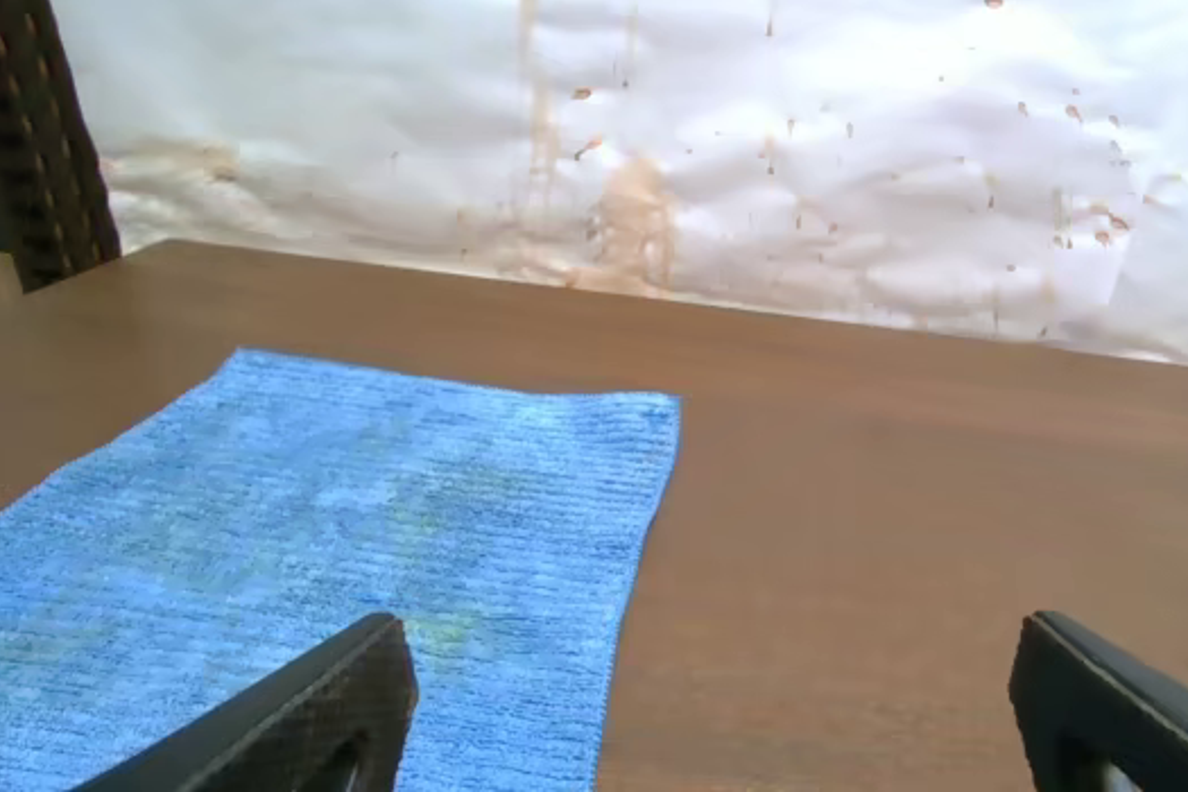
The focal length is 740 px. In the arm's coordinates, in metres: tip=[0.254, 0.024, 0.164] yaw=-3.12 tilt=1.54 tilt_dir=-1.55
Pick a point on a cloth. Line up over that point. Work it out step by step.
Cloth: at (326, 544)
Going straight down, the gripper lands: below the image
Gap right in the image ~ -0.168 m
Gap up in the image ~ 0.183 m
Image right, in the arm's axes = (cos(yaw), sin(yaw)) = (cos(-3.12), sin(-3.12)) = (-1.000, -0.022)
Image up, in the arm's axes = (-sin(yaw), cos(yaw)) = (0.022, -1.000)
Move = gap right * image right + gap up * image up = -0.168 * (-1.000, -0.022) + 0.183 * (0.022, -1.000) = (0.172, -0.179) m
Goal = tip + move = (0.254, 0.024) + (0.172, -0.179) = (0.426, -0.155) m
Length of the move = sqrt(0.172**2 + (-0.179)**2) = 0.248 m
Lined up already (within 0.02 m)? 0.248 >= 0.02, so no
